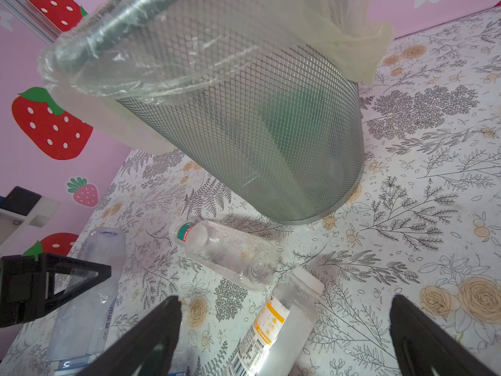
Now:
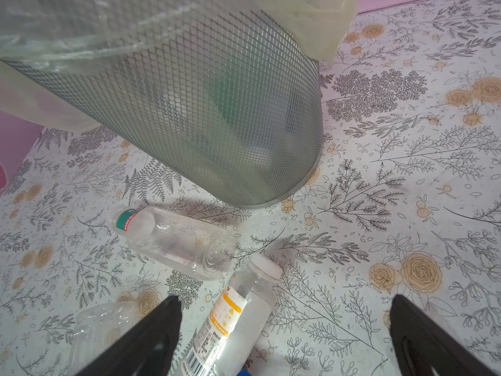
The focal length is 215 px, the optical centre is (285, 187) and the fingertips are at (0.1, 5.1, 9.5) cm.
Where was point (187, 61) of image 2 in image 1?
[247, 90]
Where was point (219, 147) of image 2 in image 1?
[268, 164]
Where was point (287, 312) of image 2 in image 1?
[329, 330]
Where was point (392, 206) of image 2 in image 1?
[444, 224]
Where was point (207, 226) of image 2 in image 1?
[253, 239]
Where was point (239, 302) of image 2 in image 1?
[282, 312]
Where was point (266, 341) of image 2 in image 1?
[308, 359]
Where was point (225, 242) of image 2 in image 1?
[269, 255]
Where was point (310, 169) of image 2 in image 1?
[351, 186]
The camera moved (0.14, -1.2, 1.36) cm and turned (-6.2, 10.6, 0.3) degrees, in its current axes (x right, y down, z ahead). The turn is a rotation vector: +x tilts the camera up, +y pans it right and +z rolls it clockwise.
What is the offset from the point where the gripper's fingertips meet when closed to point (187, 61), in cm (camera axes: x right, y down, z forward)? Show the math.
In image 1: (247, 90)
Lens distortion: small
With the camera's turn undone = (247, 90) rotated by (6.2, -10.6, -0.3) degrees = (200, 54)
Shift in x = 200 - 187 = 13 px
Pixels from centre = 200 - 285 = -85 px
Depth = (focal length × move right - pixels from centre × move ahead) / shift = (215 × 0.14 - (-85) × 1.36) / 13 = (30.1 - (-115.6)) / 13 = 145.7 / 13 = 11.2 cm
Right of the camera ≈ -5.1 cm
Down from the camera ≈ -6.1 cm
Offset = (right, down, depth) - fingertips = (-5.1, -6.1, 11.2) - (0.1, 5.1, 9.5) = (-5.2, -11.2, 1.7) cm
Would the fingertips close on that exact spot? no
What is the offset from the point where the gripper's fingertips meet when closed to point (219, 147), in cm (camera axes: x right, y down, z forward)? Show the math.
In image 1: (268, 164)
Lens distortion: small
With the camera's turn undone = (268, 164) rotated by (6.2, -10.6, -0.3) degrees = (226, 139)
Shift in y = 139 - 147 = -8 px, too small to triangulate
Depth ≈ 18.6 cm
Right of the camera ≈ -5.7 cm
Down from the camera ≈ -3.2 cm
Offset = (right, down, depth) - fingertips = (-5.7, -3.2, 18.6) - (0.1, 5.1, 9.5) = (-5.8, -8.3, 9.1) cm
Would the fingertips close on that exact spot? no
